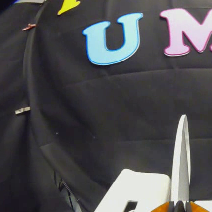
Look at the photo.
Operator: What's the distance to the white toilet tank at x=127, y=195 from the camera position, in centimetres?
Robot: Roughly 43.3 centimetres.
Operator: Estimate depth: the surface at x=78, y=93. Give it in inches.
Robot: The camera is 38.1 inches from the surface at x=78, y=93.
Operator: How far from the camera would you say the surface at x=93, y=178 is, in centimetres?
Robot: The camera is 115.0 centimetres from the surface at x=93, y=178.
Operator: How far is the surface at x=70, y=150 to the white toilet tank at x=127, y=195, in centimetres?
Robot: Around 78.7 centimetres, point to point.
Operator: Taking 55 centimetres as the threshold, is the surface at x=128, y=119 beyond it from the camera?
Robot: yes
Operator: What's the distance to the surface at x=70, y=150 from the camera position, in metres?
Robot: Roughly 1.146 metres from the viewpoint.
